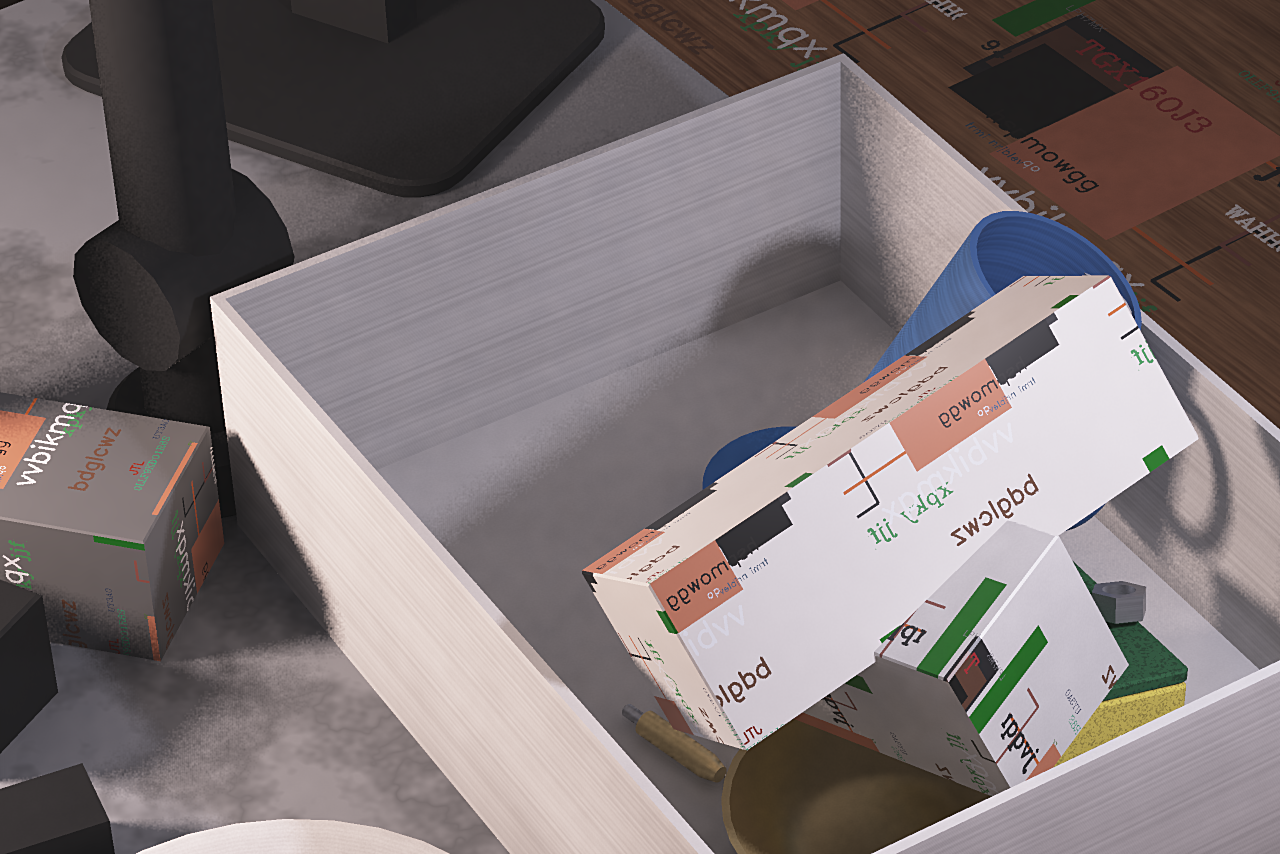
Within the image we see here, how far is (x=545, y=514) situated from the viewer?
1.72 m

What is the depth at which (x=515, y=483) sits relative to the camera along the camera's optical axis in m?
1.74

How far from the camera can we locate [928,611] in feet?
4.80

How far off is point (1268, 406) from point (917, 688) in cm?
144.9

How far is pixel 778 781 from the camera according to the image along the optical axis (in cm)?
158.5

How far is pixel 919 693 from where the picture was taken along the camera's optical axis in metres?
1.46

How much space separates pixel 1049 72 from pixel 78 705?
65.31 inches

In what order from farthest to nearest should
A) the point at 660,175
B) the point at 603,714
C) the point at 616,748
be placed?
1. the point at 660,175
2. the point at 603,714
3. the point at 616,748

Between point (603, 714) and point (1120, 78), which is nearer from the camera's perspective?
point (603, 714)

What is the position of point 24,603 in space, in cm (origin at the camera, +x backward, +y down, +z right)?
(-161.5, 6.8, -23.8)

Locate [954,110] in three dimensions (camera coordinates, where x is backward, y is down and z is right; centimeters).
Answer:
(-314.1, -23.8, 23.6)

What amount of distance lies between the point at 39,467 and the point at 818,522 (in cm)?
36.7

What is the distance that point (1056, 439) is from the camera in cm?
148.2

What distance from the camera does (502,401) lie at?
176.7 cm

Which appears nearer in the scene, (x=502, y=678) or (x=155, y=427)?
(x=502, y=678)

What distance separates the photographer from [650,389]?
178.4cm

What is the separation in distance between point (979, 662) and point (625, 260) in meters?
0.37
